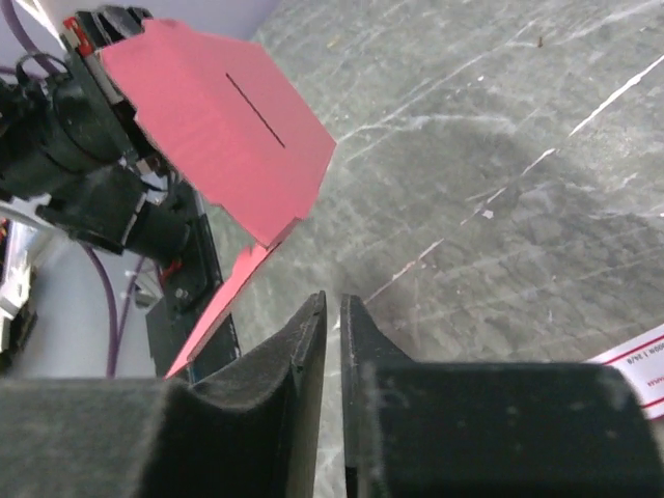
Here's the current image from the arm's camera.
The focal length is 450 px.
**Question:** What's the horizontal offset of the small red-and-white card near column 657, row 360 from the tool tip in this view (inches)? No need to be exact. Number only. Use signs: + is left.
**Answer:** -6

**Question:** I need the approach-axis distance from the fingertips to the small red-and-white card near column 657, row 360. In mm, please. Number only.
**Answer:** 18

